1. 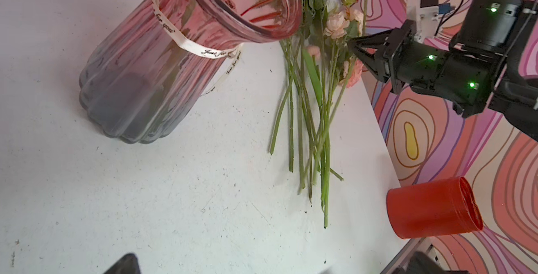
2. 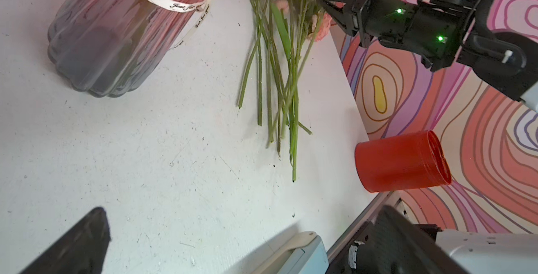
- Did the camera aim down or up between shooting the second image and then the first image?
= up
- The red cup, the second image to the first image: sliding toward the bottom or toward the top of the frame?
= toward the bottom
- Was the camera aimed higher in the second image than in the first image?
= no
